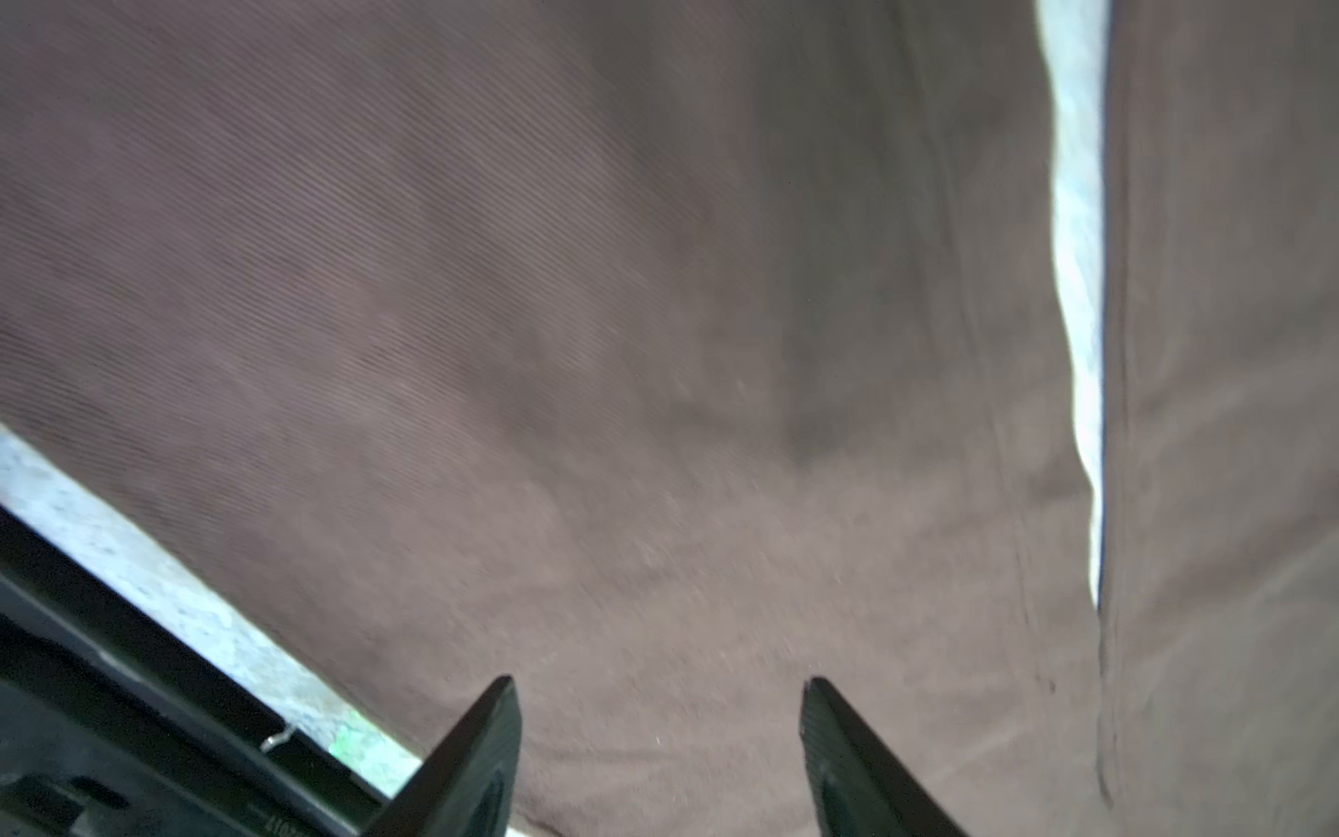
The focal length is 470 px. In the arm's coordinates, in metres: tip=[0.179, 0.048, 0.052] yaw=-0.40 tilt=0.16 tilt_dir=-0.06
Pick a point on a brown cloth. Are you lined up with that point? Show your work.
Brown cloth: pixel (1215, 74)
Spot straight below the gripper: (630, 547)
Offset right in the image ≈ 0.142 m
Offset up in the image ≈ 0.112 m
Image right, in the arm's axes = (cos(yaw), sin(yaw)) = (cos(-0.40), sin(-0.40)) = (0.921, -0.389)
Image up, in the arm's axes = (-sin(yaw), cos(yaw)) = (0.389, 0.921)
Move = offset right × image right + offset up × image up = 0.142 × (0.921, -0.389) + 0.112 × (0.389, 0.921) = (0.174, 0.048) m
Target = tip + move = (0.179, 0.048) + (0.174, 0.048) = (0.353, 0.096) m
Length of the move = √(0.174² + 0.048²) = 0.180 m
Lined up (within 0.02 m)? 0.180 ≥ 0.02, so no
